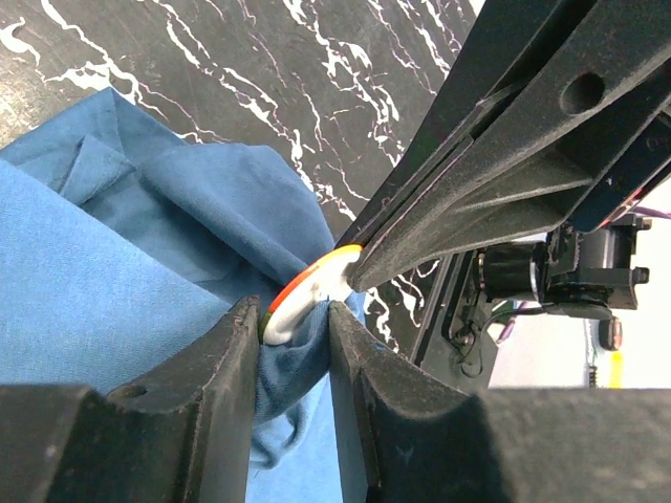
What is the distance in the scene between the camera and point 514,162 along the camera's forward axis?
120 millimetres

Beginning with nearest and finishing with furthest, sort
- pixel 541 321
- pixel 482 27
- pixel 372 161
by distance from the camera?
pixel 482 27, pixel 372 161, pixel 541 321

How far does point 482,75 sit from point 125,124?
0.553 ft

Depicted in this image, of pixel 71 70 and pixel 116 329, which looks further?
pixel 71 70

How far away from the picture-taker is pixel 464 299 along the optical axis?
1.541ft

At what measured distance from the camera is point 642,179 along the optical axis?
0.446 feet

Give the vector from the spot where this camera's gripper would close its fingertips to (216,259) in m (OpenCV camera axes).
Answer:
(-0.042, -0.015, 0.062)

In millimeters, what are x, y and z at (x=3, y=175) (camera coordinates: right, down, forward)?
(-107, -25, 136)

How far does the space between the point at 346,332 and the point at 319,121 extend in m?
0.250

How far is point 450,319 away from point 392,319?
3.55 inches

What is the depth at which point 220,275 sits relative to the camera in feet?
0.685

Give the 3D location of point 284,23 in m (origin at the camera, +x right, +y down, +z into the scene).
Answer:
(-0.036, -0.158, 0.311)

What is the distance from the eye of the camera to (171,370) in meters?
0.084

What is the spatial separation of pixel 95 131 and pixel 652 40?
0.205 m

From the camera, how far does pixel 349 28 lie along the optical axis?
364 millimetres

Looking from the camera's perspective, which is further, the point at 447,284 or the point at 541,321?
the point at 541,321

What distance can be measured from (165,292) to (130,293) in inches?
0.44

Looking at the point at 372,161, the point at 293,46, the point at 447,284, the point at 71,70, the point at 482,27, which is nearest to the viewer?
the point at 482,27

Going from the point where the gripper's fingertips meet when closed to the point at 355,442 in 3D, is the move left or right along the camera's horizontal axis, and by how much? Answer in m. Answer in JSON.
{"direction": "right", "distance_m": 0.018}

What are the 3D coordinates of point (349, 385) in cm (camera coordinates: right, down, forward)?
(0.2, 2.5, 8.5)

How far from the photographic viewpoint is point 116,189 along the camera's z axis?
0.660 feet

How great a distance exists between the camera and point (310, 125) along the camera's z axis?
0.326 m

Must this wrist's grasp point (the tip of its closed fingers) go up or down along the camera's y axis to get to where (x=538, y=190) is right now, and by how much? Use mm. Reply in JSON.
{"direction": "up", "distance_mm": 38}

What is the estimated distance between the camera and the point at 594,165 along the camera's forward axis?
14.0cm

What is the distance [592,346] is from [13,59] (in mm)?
892

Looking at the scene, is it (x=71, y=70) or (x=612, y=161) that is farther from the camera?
(x=71, y=70)

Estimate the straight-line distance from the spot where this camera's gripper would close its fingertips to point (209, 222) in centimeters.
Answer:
6.7
